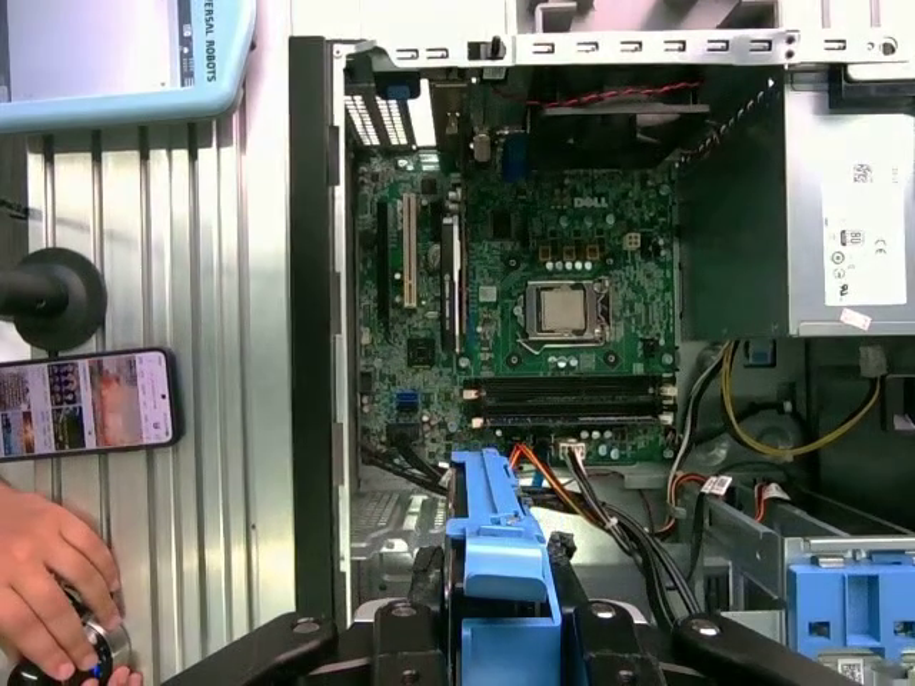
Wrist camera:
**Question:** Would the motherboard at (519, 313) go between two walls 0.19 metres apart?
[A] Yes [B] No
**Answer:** B

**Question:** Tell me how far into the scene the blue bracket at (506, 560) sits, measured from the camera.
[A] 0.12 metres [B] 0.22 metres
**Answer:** A

